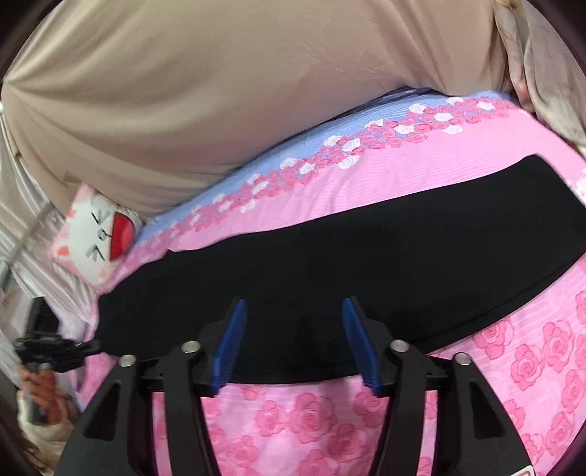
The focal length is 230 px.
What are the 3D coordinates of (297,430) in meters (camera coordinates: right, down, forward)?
(0.003, 0.139, 0.128)

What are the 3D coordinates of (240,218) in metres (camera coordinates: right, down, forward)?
(-0.095, -0.050, 0.399)

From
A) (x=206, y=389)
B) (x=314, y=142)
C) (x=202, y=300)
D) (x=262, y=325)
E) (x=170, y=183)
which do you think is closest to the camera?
(x=206, y=389)

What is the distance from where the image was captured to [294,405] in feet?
0.476

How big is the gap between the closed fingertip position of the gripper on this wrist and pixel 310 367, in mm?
67

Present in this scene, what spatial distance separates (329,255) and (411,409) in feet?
0.589

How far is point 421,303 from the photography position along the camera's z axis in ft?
0.476

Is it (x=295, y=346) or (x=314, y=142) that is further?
(x=314, y=142)

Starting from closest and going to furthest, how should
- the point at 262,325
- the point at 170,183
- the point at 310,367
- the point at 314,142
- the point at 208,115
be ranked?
the point at 310,367, the point at 262,325, the point at 208,115, the point at 314,142, the point at 170,183

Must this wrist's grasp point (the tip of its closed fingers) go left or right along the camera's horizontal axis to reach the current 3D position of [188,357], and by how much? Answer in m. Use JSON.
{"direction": "left", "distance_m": 0.039}

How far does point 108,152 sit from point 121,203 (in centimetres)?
25.7

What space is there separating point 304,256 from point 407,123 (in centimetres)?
32.0

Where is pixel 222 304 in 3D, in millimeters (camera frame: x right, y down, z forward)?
(-81, 67, 246)

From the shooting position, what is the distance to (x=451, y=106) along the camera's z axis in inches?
11.86

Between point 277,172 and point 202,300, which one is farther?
point 277,172

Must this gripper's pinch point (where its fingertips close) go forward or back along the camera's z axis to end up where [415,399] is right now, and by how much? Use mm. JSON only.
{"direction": "back", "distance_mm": 81}

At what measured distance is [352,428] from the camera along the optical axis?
0.374 feet

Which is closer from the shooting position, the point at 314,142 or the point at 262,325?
the point at 262,325

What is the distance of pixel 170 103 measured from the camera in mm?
342

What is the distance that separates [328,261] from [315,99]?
341 mm

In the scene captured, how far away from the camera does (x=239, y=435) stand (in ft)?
0.460

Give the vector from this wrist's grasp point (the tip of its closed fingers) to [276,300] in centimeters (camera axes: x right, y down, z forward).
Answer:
(-1.7, 1.6, 8.7)

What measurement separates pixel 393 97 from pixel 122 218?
946 millimetres

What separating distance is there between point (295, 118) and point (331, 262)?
34.6 centimetres

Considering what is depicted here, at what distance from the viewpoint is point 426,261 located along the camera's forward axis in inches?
6.44

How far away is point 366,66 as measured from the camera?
0.311 m

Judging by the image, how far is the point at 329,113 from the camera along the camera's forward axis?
0.421 metres
